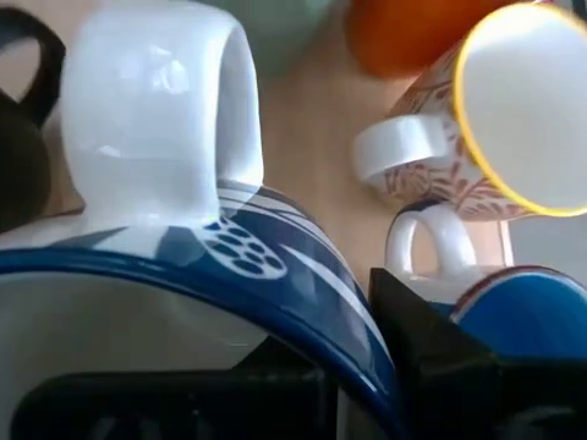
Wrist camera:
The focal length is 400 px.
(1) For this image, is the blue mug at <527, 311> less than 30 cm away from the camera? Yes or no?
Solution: Yes
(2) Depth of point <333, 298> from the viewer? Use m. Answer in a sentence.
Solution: From the lens, point <333, 298> is about 0.071 m away.
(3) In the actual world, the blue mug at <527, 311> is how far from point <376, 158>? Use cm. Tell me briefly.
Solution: Straight-line distance, the blue mug at <527, 311> to point <376, 158>: 8.7 cm.
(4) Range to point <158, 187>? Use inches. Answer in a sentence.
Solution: Measured from the camera, point <158, 187> is 2.8 in away.
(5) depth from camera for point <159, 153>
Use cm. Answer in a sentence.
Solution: The camera sees point <159, 153> at a depth of 7.1 cm.
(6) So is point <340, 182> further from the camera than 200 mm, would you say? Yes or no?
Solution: Yes
